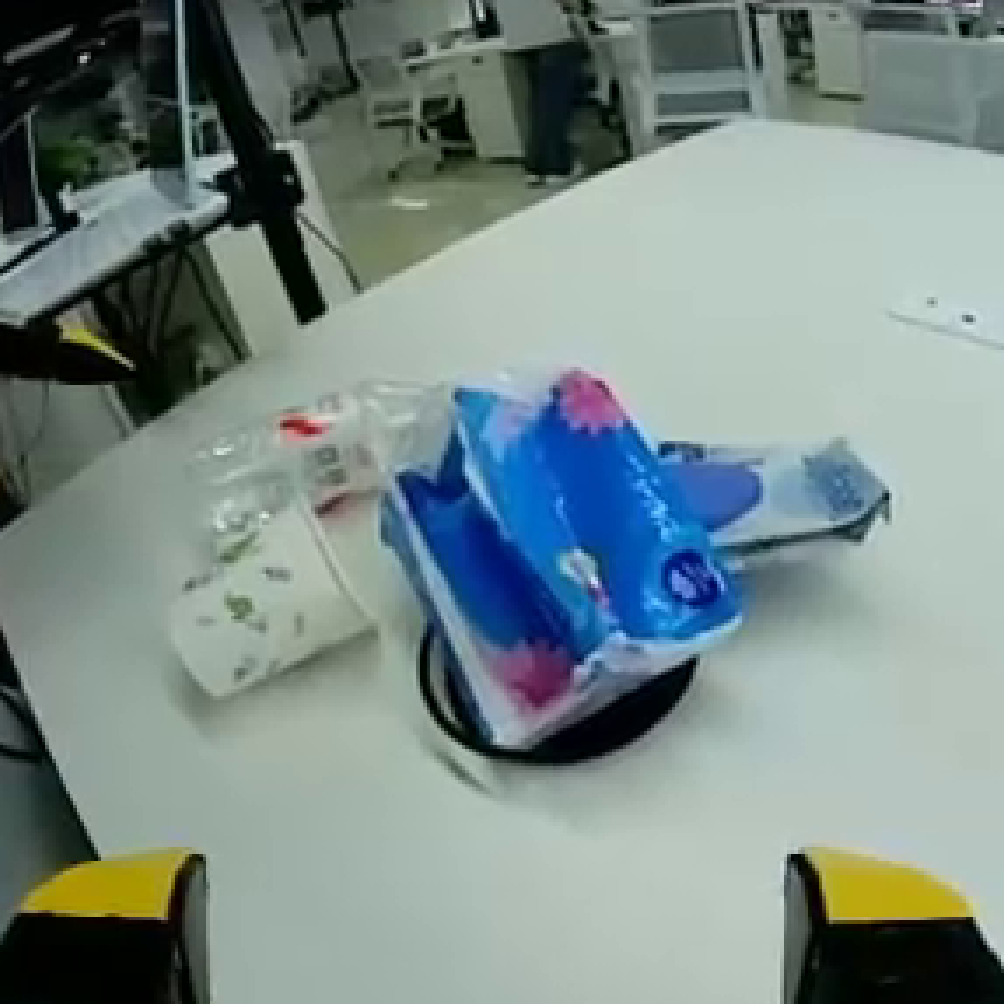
Operator: Of the blue plastic tissue pack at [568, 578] and the cup, which is smaller once you account for perspective?
Robot: cup
Operator: For the cup to end up at the blue plastic tissue pack, does it shift right or left?
Robot: right
